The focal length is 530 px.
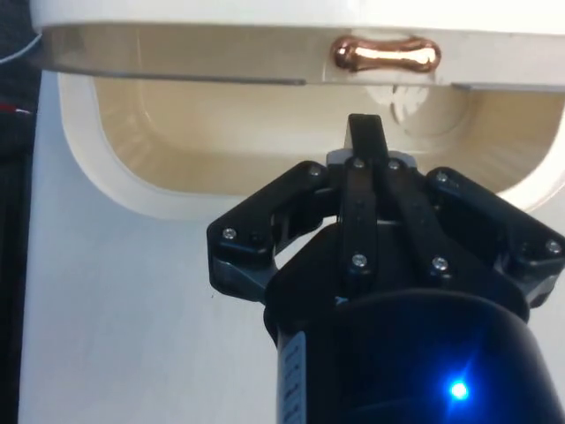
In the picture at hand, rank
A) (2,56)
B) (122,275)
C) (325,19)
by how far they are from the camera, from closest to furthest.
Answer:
1. (325,19)
2. (122,275)
3. (2,56)

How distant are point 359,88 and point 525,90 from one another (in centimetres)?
25.9

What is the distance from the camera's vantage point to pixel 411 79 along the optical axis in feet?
0.760

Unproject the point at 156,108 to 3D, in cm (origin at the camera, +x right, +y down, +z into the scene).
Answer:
(-11.5, -10.2, 48.7)

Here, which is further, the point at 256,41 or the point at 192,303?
the point at 192,303

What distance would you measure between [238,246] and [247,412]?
482mm

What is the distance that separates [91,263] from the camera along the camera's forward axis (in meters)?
0.539

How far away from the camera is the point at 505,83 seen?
0.774ft

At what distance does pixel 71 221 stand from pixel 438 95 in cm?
36.8

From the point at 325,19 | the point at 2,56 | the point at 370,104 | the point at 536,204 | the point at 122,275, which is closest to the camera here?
the point at 325,19

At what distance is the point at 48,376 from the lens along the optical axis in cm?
57.3

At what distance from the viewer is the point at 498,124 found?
0.449 meters

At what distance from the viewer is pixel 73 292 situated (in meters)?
0.547

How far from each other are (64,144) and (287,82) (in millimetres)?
338

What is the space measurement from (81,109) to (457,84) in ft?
0.745

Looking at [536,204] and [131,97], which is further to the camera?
[131,97]

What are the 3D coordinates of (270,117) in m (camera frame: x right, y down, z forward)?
(-0.012, -0.096, 0.496)

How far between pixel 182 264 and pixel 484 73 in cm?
37.8

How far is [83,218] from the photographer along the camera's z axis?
1.726ft

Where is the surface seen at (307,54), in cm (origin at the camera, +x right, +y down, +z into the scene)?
(1.0, -7.0, 22.5)

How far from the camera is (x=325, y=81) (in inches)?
9.21

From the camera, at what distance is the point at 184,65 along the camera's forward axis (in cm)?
22.9

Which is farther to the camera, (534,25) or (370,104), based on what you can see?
(370,104)
